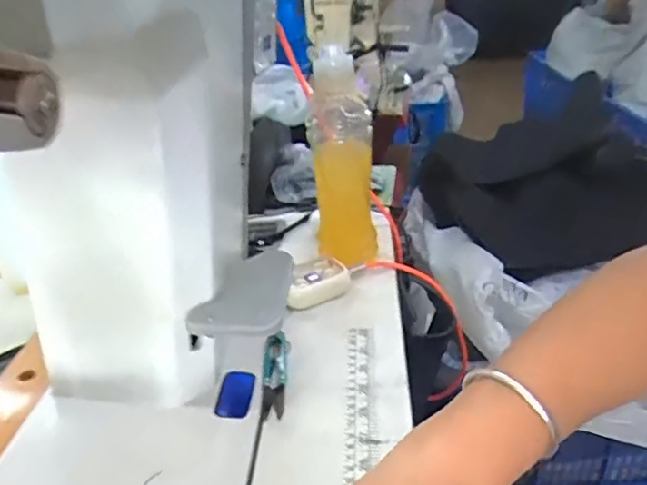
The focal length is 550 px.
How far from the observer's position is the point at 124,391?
43.2 cm

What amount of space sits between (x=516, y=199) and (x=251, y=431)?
63.4 centimetres

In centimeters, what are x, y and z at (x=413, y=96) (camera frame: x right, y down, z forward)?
(39.1, -63.7, 241.4)

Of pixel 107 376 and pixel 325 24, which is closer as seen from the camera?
pixel 107 376

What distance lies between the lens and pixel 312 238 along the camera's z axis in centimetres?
70.0

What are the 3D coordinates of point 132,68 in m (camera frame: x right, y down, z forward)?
(-0.107, -0.098, 0.310)

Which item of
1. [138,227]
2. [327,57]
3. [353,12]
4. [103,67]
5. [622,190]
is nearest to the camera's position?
[103,67]

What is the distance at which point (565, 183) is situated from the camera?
0.823m

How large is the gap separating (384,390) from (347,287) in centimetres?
14.2

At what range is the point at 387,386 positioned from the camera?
46.4 centimetres

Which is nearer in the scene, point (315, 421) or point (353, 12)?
point (315, 421)

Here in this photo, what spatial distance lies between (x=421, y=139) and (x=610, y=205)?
134.3 cm

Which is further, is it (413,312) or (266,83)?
(266,83)

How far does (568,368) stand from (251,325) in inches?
8.26

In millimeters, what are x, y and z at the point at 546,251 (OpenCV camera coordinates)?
(408, 16, 1010)

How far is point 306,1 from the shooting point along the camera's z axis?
44.36 inches

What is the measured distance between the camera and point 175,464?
15.77 inches

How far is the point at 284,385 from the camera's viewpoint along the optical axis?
18.52 inches

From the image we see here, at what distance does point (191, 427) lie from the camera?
431mm

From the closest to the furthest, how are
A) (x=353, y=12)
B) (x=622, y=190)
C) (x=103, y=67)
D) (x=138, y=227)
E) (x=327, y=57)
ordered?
(x=103, y=67)
(x=138, y=227)
(x=327, y=57)
(x=622, y=190)
(x=353, y=12)

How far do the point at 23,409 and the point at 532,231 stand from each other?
81.9cm

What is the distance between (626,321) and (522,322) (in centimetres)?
40.6

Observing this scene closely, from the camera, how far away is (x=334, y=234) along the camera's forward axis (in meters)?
0.615
